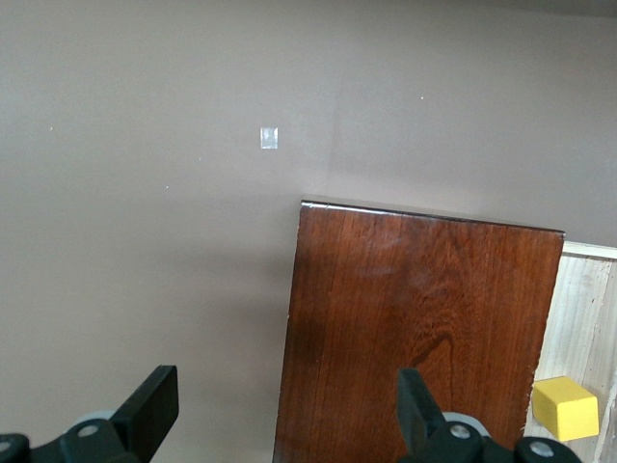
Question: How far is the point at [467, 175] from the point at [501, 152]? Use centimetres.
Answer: 6.1 centimetres.

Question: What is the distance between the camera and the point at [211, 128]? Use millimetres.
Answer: 541 millimetres.

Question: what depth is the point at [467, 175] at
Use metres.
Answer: 0.557 metres.

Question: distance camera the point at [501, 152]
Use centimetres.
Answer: 55.3 centimetres.

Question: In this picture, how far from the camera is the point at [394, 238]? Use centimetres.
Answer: 35.5 centimetres.

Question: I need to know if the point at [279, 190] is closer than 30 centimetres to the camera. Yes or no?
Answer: No.

